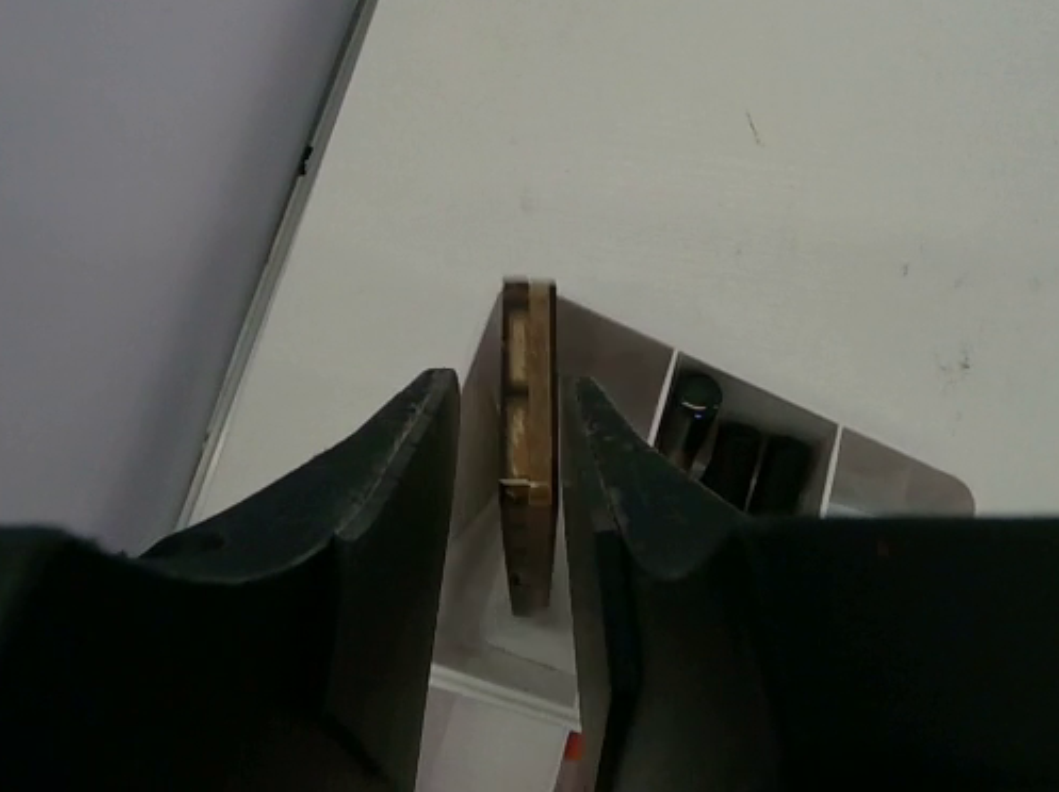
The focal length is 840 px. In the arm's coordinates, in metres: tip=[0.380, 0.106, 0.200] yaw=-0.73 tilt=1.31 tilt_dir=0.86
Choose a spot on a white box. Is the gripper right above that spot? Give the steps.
White box: pixel (889, 477)
Spot straight below the gripper: (508, 390)
Offset right in the image ≈ 0.105 m
Offset up in the image ≈ 0.010 m, ignoring height (the point only appears below the landing spot because of the viewpoint)
Image right, in the arm's axes = (cos(yaw), sin(yaw)) = (cos(-0.73), sin(-0.73)) = (0.745, -0.667)
Image up, in the arm's axes = (-sin(yaw), cos(yaw)) = (0.667, 0.745)
Move = offset right · image right + offset up · image up = 0.105 · (0.745, -0.667) + 0.010 · (0.667, 0.745) = (0.085, -0.063) m
Target = tip + move = (0.380, 0.106) + (0.085, -0.063) = (0.465, 0.043) m
Length of the move = √(0.085² + (-0.063)²) = 0.106 m
Lined up (within 0.02 m)? 0.106 ≥ 0.02, so no
